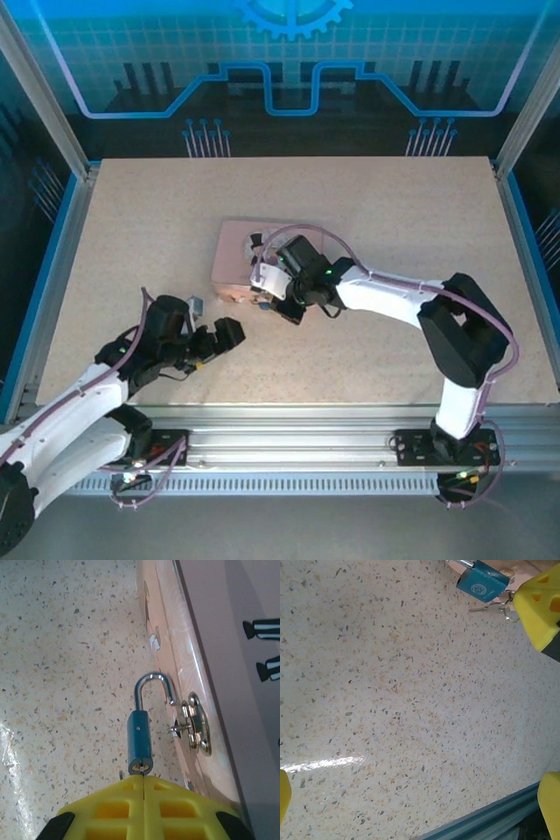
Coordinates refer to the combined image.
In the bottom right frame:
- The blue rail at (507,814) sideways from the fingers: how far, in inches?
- Right by 5 inches.
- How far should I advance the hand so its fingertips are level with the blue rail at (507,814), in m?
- 0.16 metres.
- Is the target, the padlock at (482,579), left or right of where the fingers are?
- Right.
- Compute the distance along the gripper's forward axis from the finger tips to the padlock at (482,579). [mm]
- 100 millimetres.
